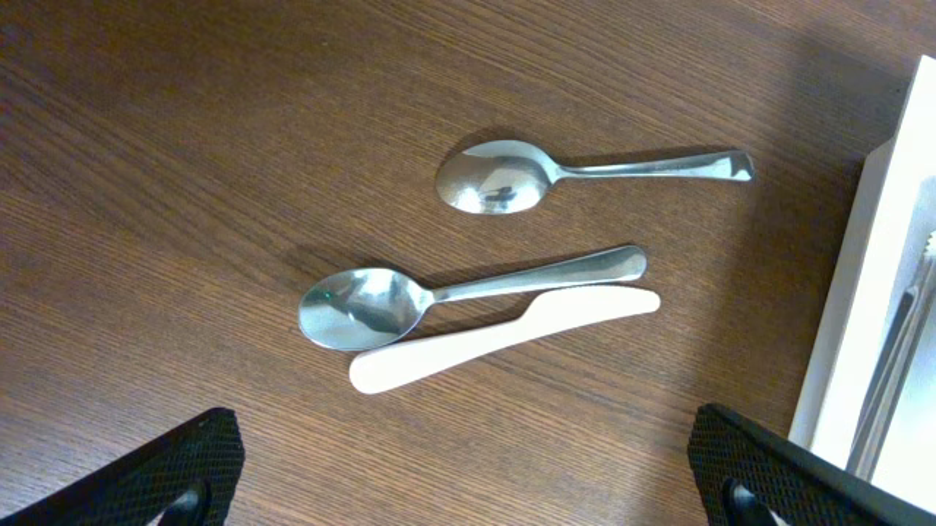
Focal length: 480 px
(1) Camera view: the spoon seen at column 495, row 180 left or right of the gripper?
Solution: right
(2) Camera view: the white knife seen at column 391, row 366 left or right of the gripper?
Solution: left
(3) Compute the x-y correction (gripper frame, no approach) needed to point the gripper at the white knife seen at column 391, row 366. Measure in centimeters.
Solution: left 4.0, down 8.4
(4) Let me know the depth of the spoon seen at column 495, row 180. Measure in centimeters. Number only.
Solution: 26.5
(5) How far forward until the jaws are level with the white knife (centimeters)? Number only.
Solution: 12.8
